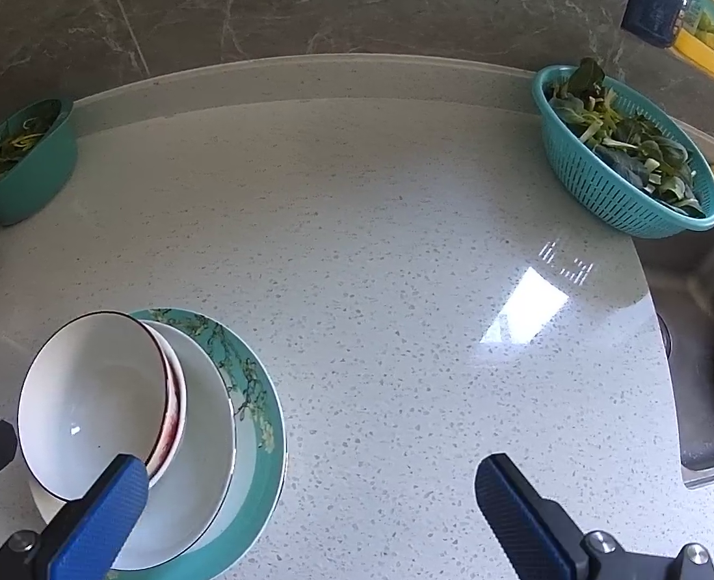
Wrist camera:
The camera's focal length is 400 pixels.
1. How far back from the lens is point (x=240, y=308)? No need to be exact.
0.33 m
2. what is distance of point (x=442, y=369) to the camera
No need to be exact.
0.30 m
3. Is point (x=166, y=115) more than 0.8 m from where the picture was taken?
no
